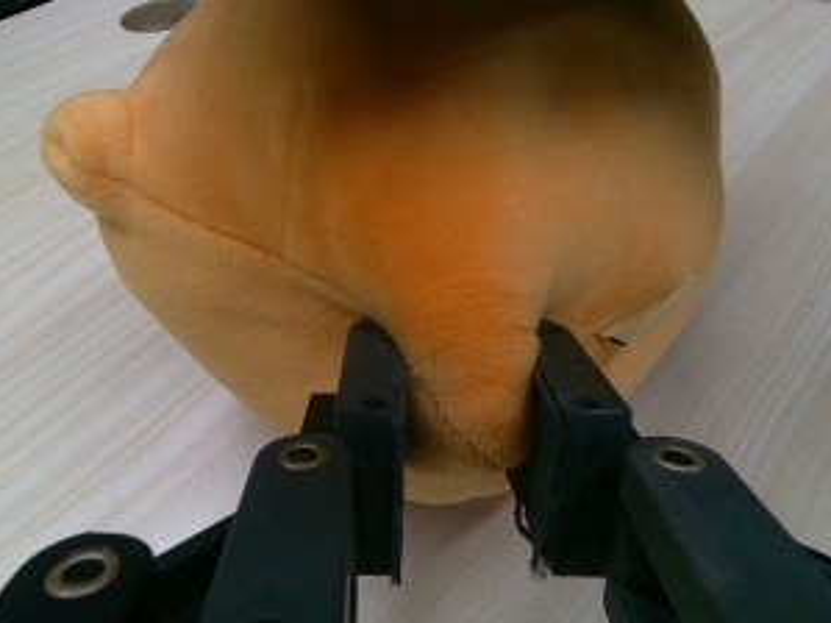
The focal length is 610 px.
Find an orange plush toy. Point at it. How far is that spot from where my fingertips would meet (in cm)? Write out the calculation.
Where the fingertips would meet: pixel (454, 373), depth ≈ 11.4 cm
Orange plush toy: pixel (426, 165), depth ≈ 9.5 cm
Forward = object depth - fingertip depth = 9.5 - 11.4 = -1.9 cm
Right of the fingertips ≈ -0.6 cm
Down from the fingertips ≈ -3.4 cm
Total distance = √(forward² + right² + down²) = √((-1.9)² + (-0.6)² + (-3.4)²) = 3.9 cm
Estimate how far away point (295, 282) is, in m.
0.093
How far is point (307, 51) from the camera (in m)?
0.084
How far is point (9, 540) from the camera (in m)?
0.155
